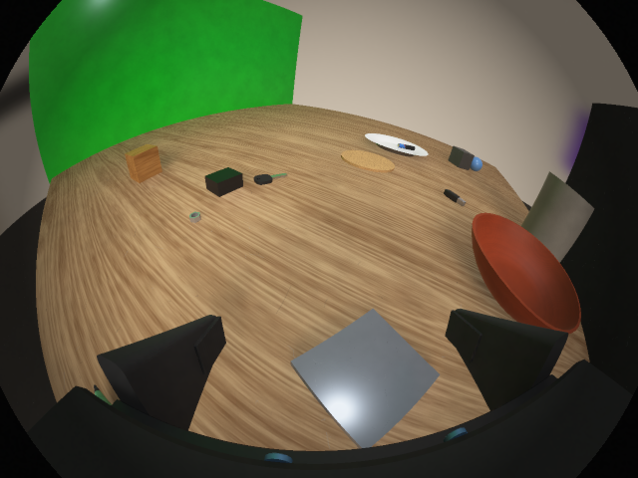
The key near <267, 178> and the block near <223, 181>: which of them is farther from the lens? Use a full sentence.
Between the block near <223, 181> and the key near <267, 178>, the one that lies farther from the camera is the key.
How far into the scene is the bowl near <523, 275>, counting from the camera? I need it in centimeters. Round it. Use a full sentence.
The bowl near <523, 275> has a depth from the camera of 16 centimeters.
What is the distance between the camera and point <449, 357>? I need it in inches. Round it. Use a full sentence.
From the viewpoint of this photo, point <449, 357> is 4 inches away.
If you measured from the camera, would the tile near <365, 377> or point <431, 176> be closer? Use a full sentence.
Looking at the tile near <365, 377> and point <431, 176>, the camera sits closer to the tile near <365, 377>.
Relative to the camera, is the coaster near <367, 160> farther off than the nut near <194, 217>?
yes
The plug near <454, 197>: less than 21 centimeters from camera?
no
